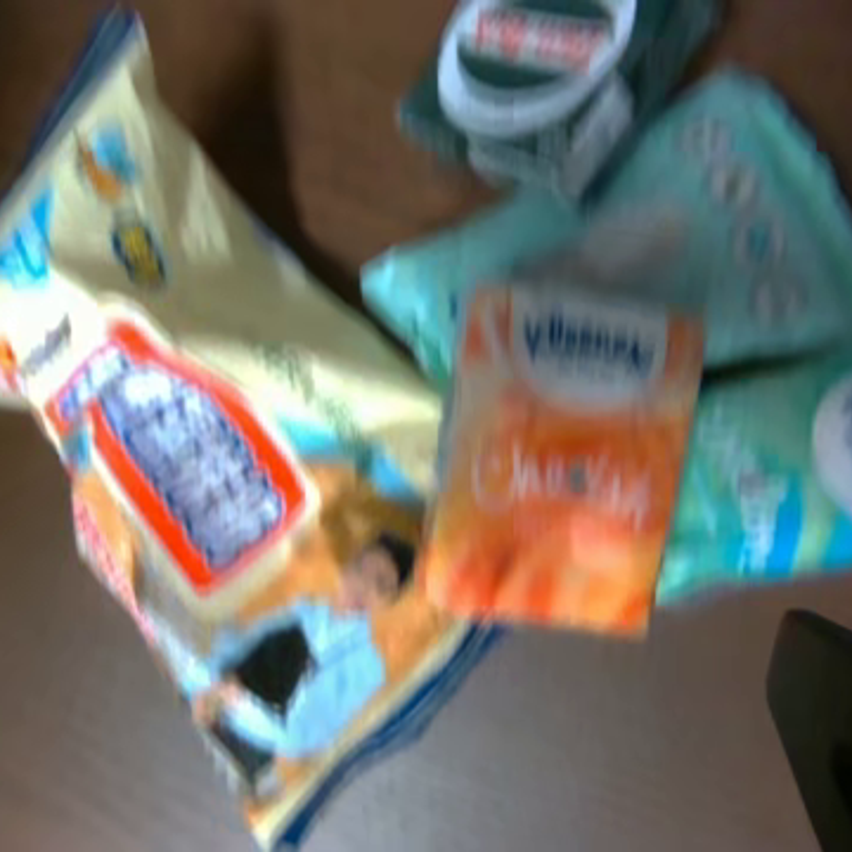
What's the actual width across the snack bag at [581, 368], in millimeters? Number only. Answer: 52
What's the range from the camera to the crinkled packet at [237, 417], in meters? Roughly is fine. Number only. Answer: 0.22
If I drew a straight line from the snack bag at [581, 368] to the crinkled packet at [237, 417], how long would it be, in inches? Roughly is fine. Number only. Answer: 4
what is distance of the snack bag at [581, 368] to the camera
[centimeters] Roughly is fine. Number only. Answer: 16
